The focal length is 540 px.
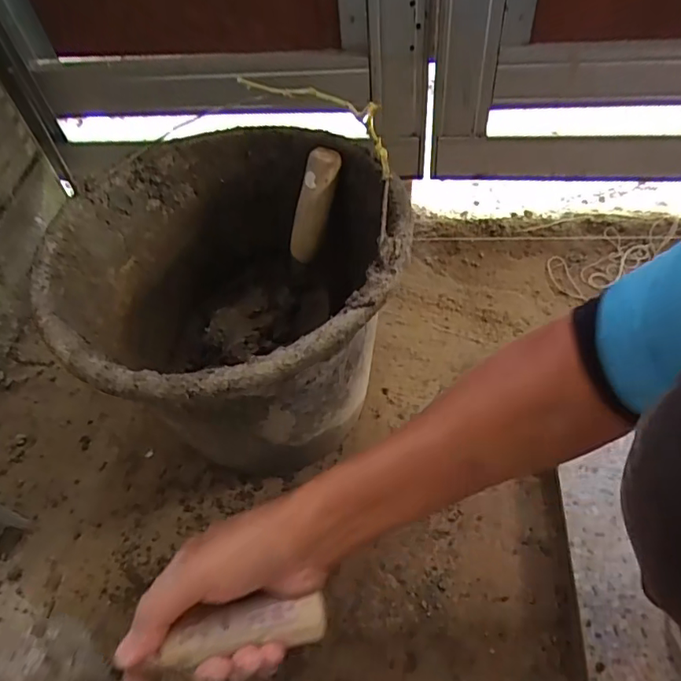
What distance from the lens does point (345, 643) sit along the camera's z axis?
1.607 ft

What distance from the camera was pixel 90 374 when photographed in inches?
15.27

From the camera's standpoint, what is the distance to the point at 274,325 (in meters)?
0.621

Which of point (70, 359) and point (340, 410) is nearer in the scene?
point (70, 359)

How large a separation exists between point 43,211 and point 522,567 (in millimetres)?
795

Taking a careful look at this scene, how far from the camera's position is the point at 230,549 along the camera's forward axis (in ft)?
1.141

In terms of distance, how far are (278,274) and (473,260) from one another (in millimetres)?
288

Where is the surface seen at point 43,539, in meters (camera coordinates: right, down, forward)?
(-0.317, 0.212, 0.579)

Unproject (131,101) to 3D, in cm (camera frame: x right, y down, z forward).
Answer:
(-31.1, -35.6, 80.7)

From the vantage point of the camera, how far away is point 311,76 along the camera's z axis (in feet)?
2.397

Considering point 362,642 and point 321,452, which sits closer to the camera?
point 362,642

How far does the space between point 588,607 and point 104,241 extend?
55.6 centimetres

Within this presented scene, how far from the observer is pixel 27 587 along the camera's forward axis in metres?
0.547

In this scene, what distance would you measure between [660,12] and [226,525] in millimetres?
748

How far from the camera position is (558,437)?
14.44 inches

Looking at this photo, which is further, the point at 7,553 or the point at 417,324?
the point at 417,324

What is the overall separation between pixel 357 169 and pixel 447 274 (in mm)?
279

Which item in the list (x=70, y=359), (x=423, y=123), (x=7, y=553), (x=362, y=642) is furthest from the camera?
(x=423, y=123)

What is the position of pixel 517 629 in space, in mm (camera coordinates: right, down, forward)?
(160, 261, 489)

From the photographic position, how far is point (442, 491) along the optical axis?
1.220ft

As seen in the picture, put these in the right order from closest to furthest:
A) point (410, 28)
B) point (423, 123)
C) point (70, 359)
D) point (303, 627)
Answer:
point (303, 627), point (70, 359), point (410, 28), point (423, 123)

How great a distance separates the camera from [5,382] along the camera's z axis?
2.357 ft

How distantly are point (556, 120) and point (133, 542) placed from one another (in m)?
0.742
